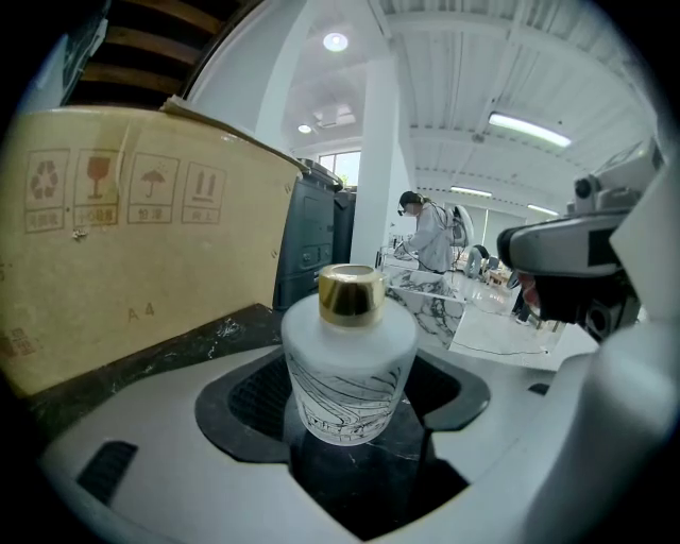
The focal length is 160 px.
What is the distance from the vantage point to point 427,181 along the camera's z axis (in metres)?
4.152

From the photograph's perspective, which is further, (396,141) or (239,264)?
(396,141)

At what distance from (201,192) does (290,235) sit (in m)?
0.610

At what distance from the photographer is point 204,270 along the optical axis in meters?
0.177

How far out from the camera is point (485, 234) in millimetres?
4472

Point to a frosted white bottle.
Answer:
(349, 362)

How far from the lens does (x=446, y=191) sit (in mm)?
4755

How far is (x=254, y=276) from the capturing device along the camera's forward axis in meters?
0.268

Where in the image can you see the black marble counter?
(159, 356)

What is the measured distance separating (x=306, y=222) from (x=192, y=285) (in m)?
0.698

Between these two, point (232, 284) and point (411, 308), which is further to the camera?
point (411, 308)

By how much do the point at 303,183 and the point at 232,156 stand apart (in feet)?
2.124

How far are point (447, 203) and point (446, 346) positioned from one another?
610.7cm

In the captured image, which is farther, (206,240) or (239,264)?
(239,264)

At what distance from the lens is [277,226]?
0.914 ft

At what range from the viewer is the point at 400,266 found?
1.356 metres

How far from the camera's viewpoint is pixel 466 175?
316.8cm

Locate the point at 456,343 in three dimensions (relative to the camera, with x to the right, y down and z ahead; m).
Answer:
(1.385, 0.905, 1.596)

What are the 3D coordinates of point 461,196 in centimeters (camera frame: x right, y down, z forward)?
(417.7, -256.2, 454.2)
